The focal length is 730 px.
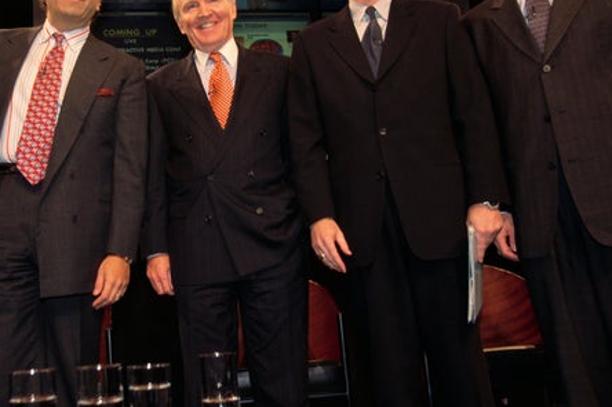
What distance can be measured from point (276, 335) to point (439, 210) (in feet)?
1.91

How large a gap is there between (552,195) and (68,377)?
1420 mm

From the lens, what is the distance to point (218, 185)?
86.0 inches

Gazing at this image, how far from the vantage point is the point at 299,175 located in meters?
2.11

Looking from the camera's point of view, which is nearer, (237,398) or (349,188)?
(237,398)

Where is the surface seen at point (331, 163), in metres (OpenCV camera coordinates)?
(0.07, -0.12, 2.15)

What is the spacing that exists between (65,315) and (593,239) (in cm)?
147

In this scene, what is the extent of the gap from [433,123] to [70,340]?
1.19 m

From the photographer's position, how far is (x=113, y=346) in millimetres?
2928

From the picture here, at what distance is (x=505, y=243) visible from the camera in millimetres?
2177

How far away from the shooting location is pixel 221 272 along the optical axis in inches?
83.8

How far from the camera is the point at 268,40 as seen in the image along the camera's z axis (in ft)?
15.6

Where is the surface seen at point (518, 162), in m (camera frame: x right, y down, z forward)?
(0.60, -0.12, 2.13)

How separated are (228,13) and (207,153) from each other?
0.53m

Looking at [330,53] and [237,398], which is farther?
[330,53]

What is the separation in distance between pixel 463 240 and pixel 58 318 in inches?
45.1

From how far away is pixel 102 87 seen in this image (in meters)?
2.19

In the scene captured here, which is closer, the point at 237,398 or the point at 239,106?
the point at 237,398

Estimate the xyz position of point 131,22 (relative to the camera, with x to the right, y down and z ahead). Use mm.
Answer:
(-1125, -1167, 4594)

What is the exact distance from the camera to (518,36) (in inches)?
86.3

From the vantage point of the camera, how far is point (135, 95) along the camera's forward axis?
2.23 meters
